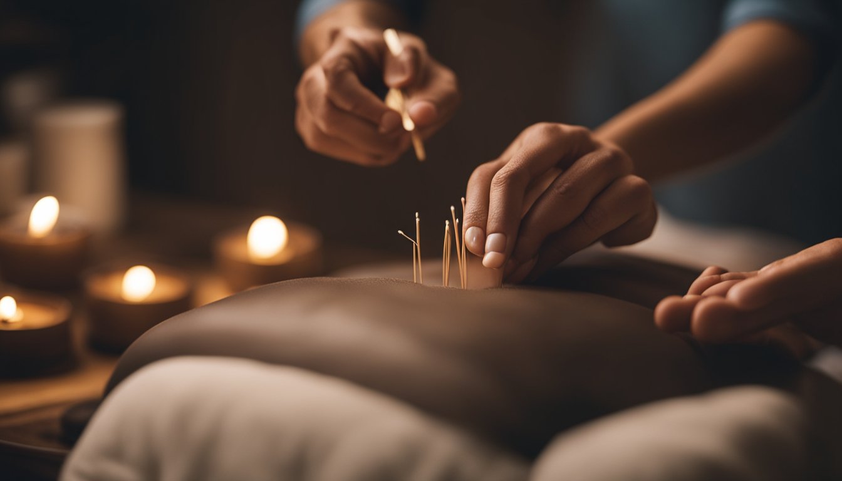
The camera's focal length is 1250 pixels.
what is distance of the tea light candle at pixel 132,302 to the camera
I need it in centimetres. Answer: 83.3cm
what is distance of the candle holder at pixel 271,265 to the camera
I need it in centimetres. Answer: 94.0cm
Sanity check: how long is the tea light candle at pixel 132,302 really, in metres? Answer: 0.073m
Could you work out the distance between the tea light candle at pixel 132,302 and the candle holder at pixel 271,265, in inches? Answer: 5.3in
